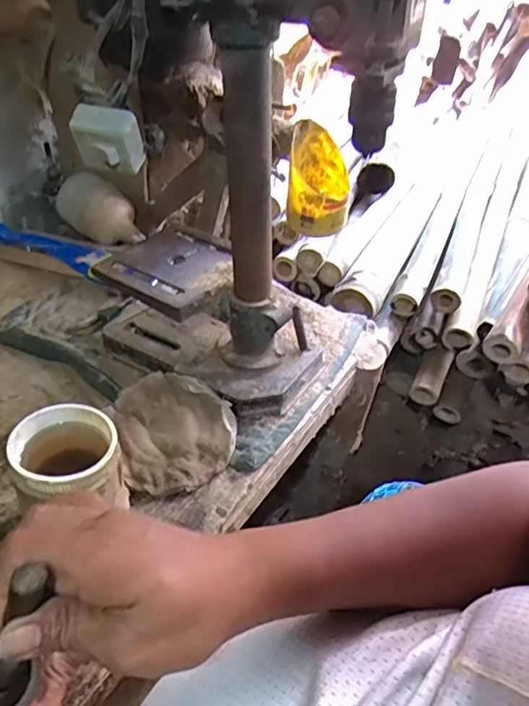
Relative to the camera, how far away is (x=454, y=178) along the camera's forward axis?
1260mm

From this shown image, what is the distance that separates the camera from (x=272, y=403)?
68.6 cm

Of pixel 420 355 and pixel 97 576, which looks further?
pixel 420 355

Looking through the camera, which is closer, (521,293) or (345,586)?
(345,586)

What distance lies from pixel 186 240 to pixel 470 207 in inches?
23.87

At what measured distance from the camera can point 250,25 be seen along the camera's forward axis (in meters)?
0.464

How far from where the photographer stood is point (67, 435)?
0.542 m

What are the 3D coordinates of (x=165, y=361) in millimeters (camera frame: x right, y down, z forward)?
(-127, 11, 723)

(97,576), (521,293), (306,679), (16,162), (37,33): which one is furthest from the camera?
(16,162)

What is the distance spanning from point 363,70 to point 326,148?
0.408 metres

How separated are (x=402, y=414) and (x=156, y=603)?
0.893 meters

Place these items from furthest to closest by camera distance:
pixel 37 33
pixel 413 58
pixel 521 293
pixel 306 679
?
1. pixel 413 58
2. pixel 37 33
3. pixel 521 293
4. pixel 306 679

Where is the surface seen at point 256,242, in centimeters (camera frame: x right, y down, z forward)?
(-0.8, -12.2, 62.6)

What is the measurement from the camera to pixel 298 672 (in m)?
0.308

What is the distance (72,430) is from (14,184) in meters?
0.652

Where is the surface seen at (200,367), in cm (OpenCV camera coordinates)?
(-8.1, 1.8, 71.2)

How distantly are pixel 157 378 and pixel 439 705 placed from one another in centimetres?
53.3

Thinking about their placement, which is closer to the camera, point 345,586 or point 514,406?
point 345,586

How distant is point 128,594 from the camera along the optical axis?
257 mm

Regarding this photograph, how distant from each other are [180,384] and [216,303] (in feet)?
0.365

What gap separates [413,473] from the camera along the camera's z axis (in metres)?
1.162

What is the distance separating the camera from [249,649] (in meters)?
0.342

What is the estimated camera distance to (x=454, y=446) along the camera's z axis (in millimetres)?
1099
